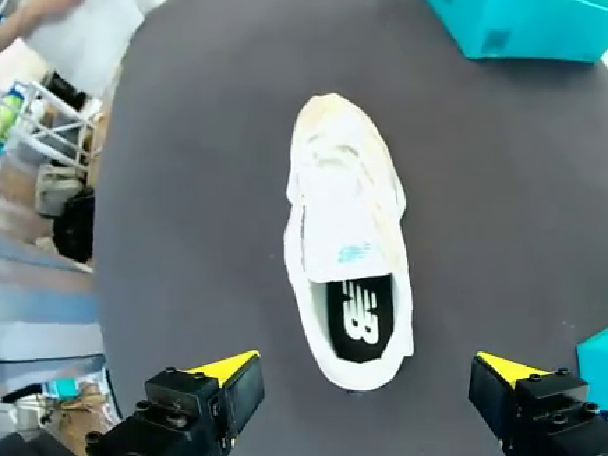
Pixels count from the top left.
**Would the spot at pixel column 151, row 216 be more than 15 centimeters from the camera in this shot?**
Yep.

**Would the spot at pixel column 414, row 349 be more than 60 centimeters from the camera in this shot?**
Nope.

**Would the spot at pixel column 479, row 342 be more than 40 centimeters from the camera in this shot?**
Nope.

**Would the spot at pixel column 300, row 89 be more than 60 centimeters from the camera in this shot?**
Nope.

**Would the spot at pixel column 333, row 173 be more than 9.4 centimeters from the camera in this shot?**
Yep.

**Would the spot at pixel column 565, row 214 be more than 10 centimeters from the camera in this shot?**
Yep.

